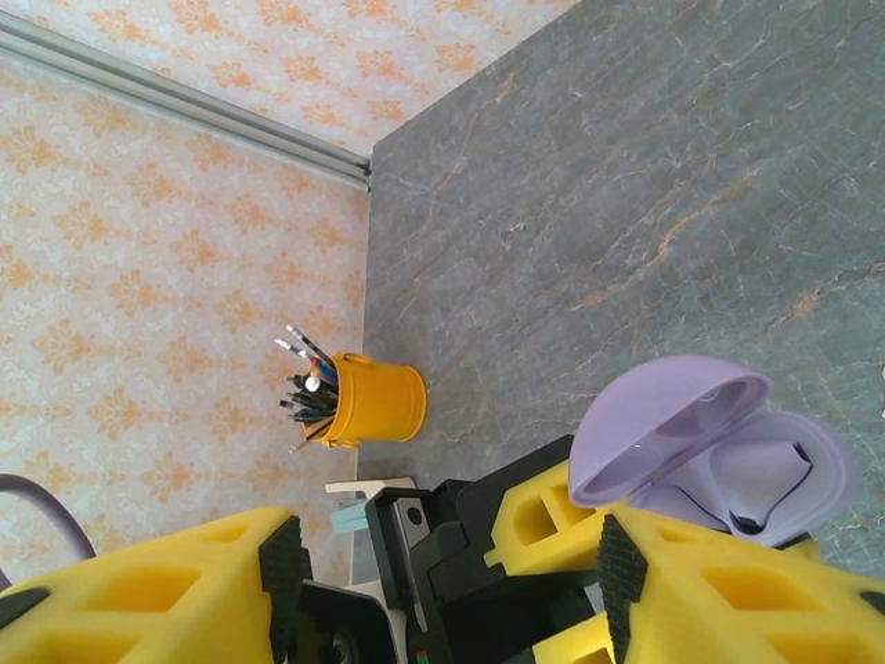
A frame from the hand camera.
which way to nudge the arm for the lid @ column 661, row 411, left or right right
how much do we translate the arm in the plane at right angles to the fingers to target the lilac case @ column 674, row 439
Round it. right by 5 centimetres, up by 0 centimetres
Up or down in my own frame, to aim at the lid @ column 661, row 411? up
Tool tip moves 5 centimetres along its heading. Still short of the lilac case @ column 674, row 439 afterwards? no
Estimate the distance from the camera to the lid @ column 661, row 411. Round it. 10 centimetres
